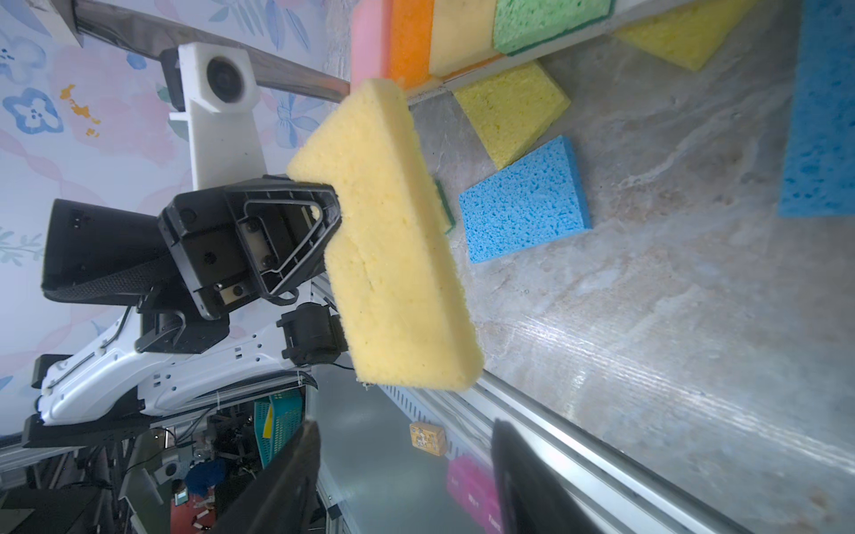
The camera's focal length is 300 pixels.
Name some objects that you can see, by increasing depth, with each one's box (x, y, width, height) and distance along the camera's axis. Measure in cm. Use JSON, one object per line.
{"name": "yellow sponge", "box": [288, 79, 195, 311], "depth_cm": 13.2}
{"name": "yellow sponge", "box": [615, 0, 142, 71], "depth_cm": 18.7}
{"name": "blue sponge", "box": [460, 136, 131, 127], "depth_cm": 26.9}
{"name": "yellow sponge", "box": [454, 61, 116, 108], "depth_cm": 28.9}
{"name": "orange sponge", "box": [388, 0, 53, 94], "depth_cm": 29.0}
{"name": "pink sponge", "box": [351, 0, 41, 91], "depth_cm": 33.2}
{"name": "bright pink object", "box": [447, 456, 55, 78], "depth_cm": 34.2}
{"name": "small tan box", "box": [410, 422, 37, 34], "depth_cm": 40.3}
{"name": "teal plastic basket", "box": [254, 389, 48, 79], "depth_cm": 93.1}

